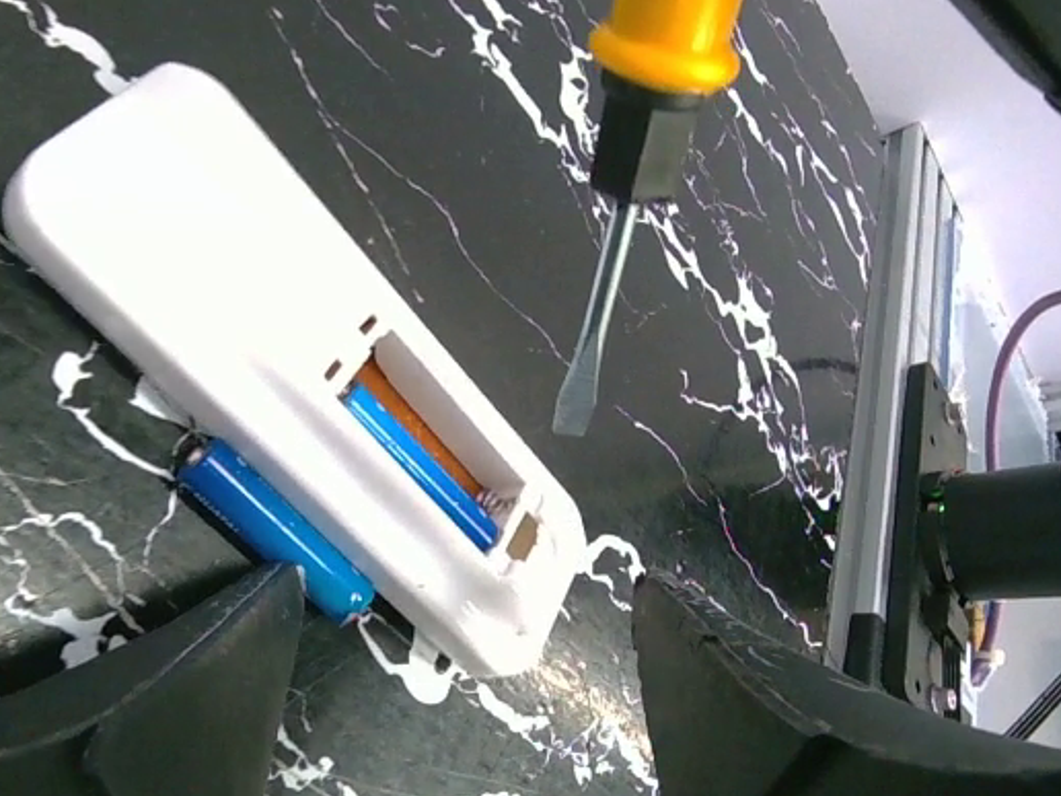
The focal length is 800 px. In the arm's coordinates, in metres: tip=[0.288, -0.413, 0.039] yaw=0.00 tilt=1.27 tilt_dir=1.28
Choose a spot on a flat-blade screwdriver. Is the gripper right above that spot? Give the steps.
Flat-blade screwdriver: at (642, 107)
Spot straight below the gripper: (421, 594)
Error right in the picture ≈ -0.027 m, after correcting for the viewing angle (in raw pixels, the point is right of the landing spot)
Error up in the picture ≈ 0.051 m
Picture right, in the arm's axes = (cos(yaw), sin(yaw)) = (cos(0.00), sin(0.00)) = (1.000, 0.000)
Picture up, in the arm's axes = (-sin(yaw), cos(yaw)) = (0.000, 1.000)
Move = error right * picture right + error up * picture up = -0.027 * (1.000, 0.000) + 0.051 * (0.000, 1.000) = (-0.027, 0.051) m
Goal = tip + move = (0.288, -0.413) + (-0.027, 0.051) = (0.261, -0.362) m
Length of the move = sqrt((-0.027)^2 + 0.051^2) = 0.058 m
Lined up (within 0.02 m)? 0.058 >= 0.02, so no
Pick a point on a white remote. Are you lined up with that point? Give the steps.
White remote: at (221, 251)
Spot straight below the gripper: (421, 594)
Error right in the picture ≈ -0.050 m
Error up in the picture ≈ 0.052 m
Picture right, in the arm's axes = (cos(yaw), sin(yaw)) = (cos(0.00), sin(0.00)) = (1.000, 0.000)
Picture up, in the arm's axes = (-sin(yaw), cos(yaw)) = (0.000, 1.000)
Move = error right * picture right + error up * picture up = -0.050 * (1.000, 0.000) + 0.052 * (0.000, 1.000) = (-0.050, 0.052) m
Goal = tip + move = (0.288, -0.413) + (-0.050, 0.052) = (0.238, -0.361) m
Length of the move = sqrt((-0.050)^2 + 0.052^2) = 0.072 m
Lined up (within 0.02 m)? 0.072 >= 0.02, so no
